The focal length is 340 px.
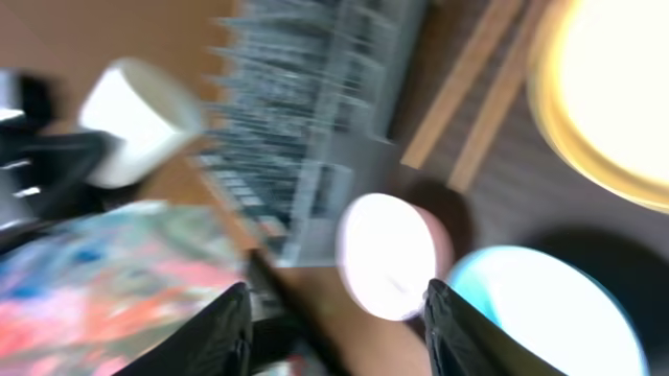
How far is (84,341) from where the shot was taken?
0.909 meters

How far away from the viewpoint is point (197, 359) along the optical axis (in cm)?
6.5

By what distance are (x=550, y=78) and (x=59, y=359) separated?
1213 millimetres

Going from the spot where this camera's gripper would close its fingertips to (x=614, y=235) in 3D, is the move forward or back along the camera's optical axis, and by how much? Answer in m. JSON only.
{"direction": "forward", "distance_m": 0.129}

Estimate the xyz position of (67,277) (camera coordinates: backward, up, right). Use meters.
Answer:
(-0.830, -0.225, -0.653)

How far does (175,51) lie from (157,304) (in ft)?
2.316

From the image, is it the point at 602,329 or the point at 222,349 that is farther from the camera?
the point at 602,329

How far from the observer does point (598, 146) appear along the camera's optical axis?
0.230 meters

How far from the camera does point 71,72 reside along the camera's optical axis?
68.3cm

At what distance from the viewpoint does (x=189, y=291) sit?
41.10 inches

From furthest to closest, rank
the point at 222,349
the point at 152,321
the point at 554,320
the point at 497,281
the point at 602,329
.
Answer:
the point at 152,321
the point at 497,281
the point at 554,320
the point at 602,329
the point at 222,349

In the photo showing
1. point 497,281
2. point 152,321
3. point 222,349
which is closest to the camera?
point 222,349

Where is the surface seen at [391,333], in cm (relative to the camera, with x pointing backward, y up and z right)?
(-37.7, -16.4, 6.7)

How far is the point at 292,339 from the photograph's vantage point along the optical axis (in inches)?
19.41

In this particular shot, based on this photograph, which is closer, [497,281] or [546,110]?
[546,110]

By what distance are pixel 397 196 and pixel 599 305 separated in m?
0.198

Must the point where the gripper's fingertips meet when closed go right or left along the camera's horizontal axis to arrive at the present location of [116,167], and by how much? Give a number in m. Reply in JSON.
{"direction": "left", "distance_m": 0.169}

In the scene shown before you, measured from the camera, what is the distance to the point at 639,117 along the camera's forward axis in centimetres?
21.5

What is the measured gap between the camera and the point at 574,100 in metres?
0.242

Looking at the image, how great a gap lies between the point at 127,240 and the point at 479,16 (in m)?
0.928

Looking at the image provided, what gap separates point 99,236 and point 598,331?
3.188ft

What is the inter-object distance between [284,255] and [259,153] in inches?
10.95

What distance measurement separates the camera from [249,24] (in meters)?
0.634

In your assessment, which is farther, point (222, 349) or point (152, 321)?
point (152, 321)

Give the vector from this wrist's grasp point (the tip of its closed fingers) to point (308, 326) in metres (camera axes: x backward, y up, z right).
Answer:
(-0.409, -0.174, -0.033)

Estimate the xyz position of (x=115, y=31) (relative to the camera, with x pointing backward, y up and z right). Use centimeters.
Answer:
(-69.9, 32.2, -44.9)

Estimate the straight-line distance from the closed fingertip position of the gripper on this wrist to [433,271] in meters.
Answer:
0.225
